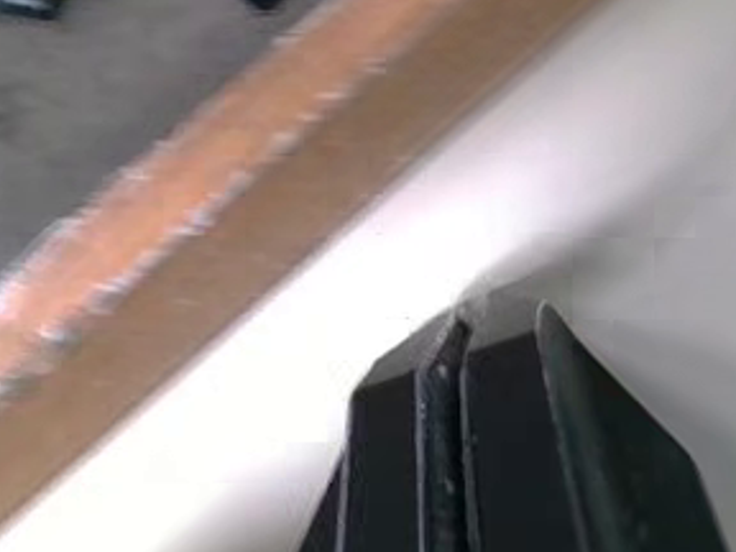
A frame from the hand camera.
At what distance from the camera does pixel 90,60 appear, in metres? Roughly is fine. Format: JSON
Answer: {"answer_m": 0.10}
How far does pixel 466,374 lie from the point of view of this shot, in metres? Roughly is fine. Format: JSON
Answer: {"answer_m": 0.08}
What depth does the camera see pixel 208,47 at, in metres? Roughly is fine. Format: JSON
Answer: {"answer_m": 0.10}
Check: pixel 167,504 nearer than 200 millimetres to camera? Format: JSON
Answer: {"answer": true}
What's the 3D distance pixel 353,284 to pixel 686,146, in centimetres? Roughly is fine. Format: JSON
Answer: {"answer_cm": 4}
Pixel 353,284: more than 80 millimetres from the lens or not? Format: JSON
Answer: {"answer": true}
